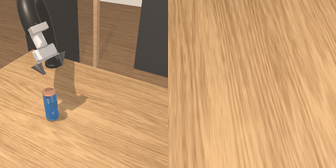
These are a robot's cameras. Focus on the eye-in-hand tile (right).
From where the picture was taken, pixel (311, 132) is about 36.4 centimetres away.
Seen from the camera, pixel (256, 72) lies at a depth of 42.9 centimetres.
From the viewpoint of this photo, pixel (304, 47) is 44.3 centimetres away.
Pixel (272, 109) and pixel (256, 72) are 7.0 centimetres apart.
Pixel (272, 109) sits 39.1 centimetres from the camera.
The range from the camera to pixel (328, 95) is 39.1 centimetres.
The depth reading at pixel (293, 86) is 40.7 centimetres.
